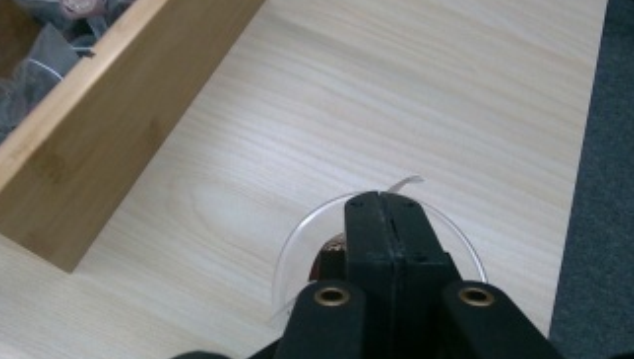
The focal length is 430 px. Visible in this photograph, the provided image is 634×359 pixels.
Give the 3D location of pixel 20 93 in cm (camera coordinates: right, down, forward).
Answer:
(-12.5, -3.6, 18.9)

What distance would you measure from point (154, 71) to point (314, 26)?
0.133 metres

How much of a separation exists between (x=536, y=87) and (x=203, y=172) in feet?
0.787

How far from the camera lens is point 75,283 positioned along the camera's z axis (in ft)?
0.716

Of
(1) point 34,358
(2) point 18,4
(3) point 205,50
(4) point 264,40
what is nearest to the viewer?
(1) point 34,358

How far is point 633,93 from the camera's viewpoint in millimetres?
1243

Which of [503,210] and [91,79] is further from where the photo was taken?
[503,210]

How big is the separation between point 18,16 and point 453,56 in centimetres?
26.6

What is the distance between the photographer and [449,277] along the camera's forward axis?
0.263 feet

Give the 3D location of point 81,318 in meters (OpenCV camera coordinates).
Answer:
(-0.114, 0.068, 0.211)

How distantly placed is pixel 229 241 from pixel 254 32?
0.508 ft

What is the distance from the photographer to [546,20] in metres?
0.340

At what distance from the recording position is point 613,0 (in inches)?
56.15

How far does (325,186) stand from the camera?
0.835ft

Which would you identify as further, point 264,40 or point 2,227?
point 264,40

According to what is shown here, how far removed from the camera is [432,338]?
3.15 inches

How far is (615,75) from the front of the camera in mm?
1271

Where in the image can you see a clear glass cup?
(306, 245)
